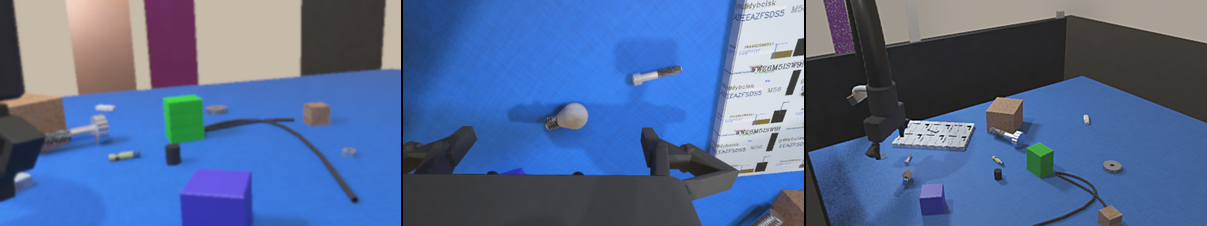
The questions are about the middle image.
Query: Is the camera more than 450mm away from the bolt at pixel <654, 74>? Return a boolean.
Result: False
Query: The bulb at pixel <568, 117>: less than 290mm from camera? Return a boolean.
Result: True
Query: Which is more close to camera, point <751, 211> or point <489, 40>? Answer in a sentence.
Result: Of point <751, 211> and point <489, 40>, the camera is closer to point <489, 40>.
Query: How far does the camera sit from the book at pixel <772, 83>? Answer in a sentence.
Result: The book at pixel <772, 83> appears at a camera distance of 207mm.
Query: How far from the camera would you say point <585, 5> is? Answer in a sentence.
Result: In camera coordinates, point <585, 5> has a depth of 180mm.
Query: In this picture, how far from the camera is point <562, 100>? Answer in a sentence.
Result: The distance between the lens and point <562, 100> is 224mm.
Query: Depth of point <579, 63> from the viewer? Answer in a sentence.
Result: From where the picture was taken, point <579, 63> is about 205mm away.
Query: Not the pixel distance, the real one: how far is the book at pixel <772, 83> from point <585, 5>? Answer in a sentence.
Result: The Euclidean distance from the book at pixel <772, 83> to point <585, 5> measures 190mm.
